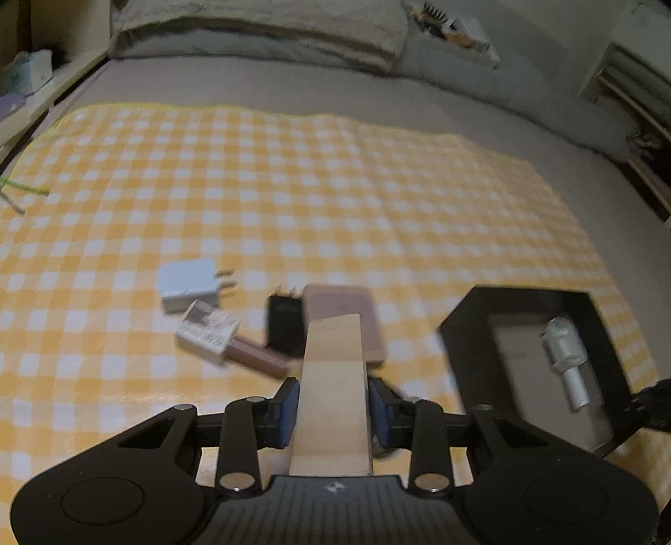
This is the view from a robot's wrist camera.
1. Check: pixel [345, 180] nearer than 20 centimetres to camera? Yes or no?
No.
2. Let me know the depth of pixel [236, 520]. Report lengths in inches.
1.8 inches.
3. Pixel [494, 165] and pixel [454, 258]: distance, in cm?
33.8 centimetres.
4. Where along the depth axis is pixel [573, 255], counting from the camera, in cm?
48.7 centimetres.
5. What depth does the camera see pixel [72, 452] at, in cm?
14.2 centimetres.
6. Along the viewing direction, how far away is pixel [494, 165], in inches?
23.2 inches.
